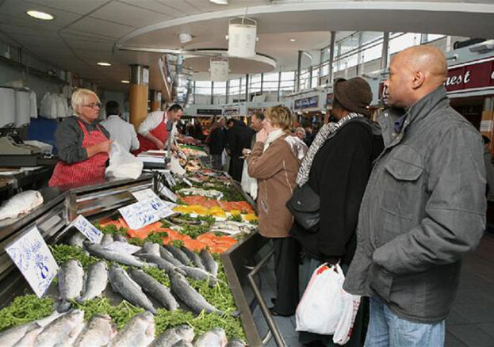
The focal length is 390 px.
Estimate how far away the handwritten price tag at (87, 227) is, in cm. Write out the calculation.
Opposite edges: (74, 219), (101, 241)
Real size ≈ 24.8 cm
Size in pixels = √((101 − 74)² + (241 − 219)²) = 35 px
Distance from the camera = focal length × real size ÷ size in pixels = 390 × 24.8 ÷ 35 = 276.3 cm
